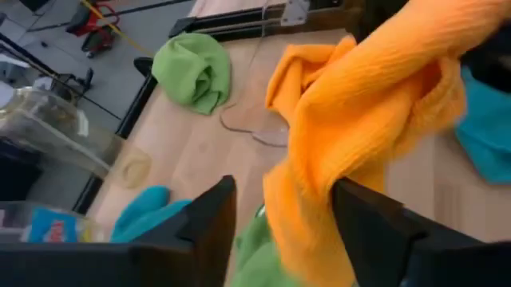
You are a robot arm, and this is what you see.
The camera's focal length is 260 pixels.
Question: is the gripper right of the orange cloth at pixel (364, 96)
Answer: no

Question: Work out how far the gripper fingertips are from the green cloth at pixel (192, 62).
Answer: The straight-line distance between the gripper tips and the green cloth at pixel (192, 62) is 428 mm.

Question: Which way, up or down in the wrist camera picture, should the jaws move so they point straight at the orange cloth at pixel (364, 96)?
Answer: As shown by the wrist cam, the gripper reaches the orange cloth at pixel (364, 96) in aim by moving up.

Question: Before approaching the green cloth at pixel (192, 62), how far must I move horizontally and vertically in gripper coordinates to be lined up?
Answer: The in-plane displacement from the gripper axis to the green cloth at pixel (192, 62) amounts to 132 mm to the left and 38 mm up.

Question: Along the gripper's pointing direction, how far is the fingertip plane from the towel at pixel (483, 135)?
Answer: The gripper's remaining advance to be level with the towel at pixel (483, 135) is 173 mm.

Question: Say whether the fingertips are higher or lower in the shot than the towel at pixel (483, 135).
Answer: The fingertips are lower in the shot.

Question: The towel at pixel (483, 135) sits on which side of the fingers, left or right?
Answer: To reach the towel at pixel (483, 135), the hand has to go right.

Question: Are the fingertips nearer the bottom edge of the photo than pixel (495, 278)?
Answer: No.

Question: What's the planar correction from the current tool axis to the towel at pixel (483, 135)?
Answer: In the gripper's frame, pointing the fingers straight at the towel at pixel (483, 135) calls for a shift of 238 mm to the right and 29 mm down.

